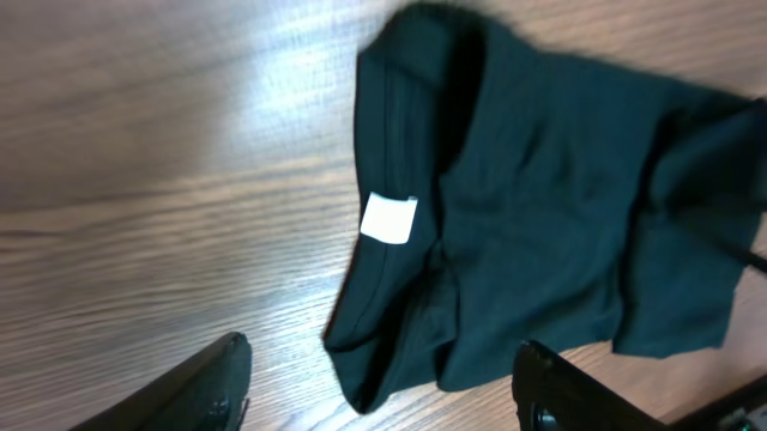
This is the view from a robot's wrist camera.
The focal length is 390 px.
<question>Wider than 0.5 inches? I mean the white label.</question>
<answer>yes</answer>
